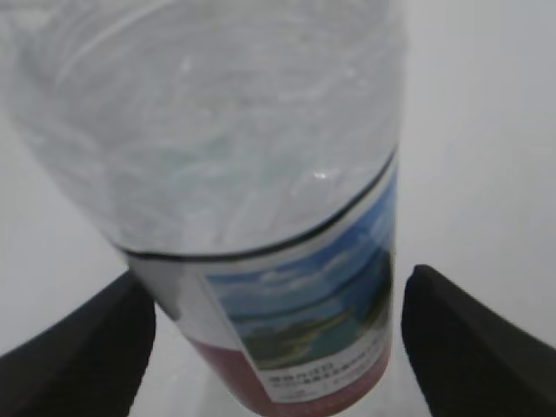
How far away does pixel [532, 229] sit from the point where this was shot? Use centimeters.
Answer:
That's 19.3 centimeters.
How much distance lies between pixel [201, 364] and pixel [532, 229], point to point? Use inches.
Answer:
Looks like 6.2 inches.
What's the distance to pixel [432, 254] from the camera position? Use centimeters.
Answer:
It's about 19.3 centimeters away.
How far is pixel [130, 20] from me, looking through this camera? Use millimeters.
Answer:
It's 416 millimeters away.
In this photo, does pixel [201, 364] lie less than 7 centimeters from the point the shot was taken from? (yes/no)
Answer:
No
